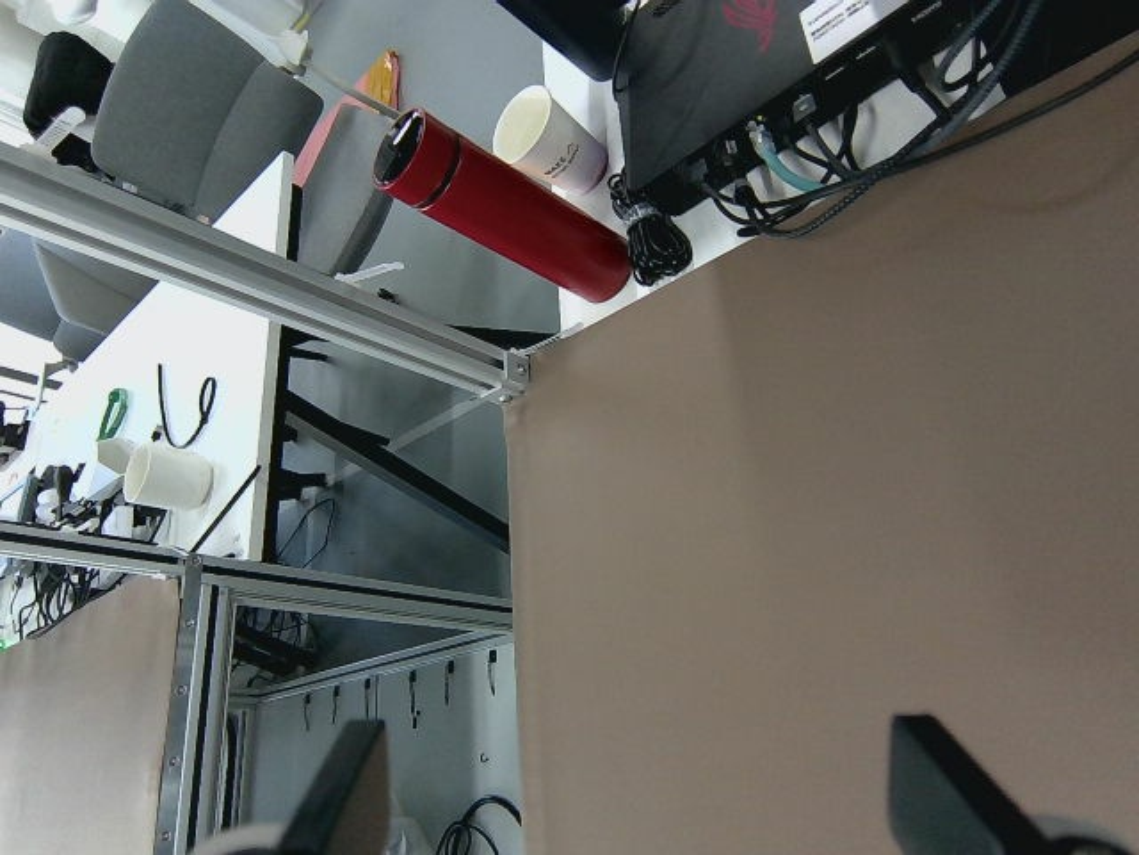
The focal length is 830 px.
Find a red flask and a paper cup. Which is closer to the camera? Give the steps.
Red flask: pixel (506, 207), depth ≈ 66.9 cm
Paper cup: pixel (545, 138), depth ≈ 75.3 cm
Depths: 66.9 < 75.3
Answer: red flask
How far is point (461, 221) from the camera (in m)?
0.662
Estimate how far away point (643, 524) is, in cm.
61.4
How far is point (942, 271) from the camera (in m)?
0.473
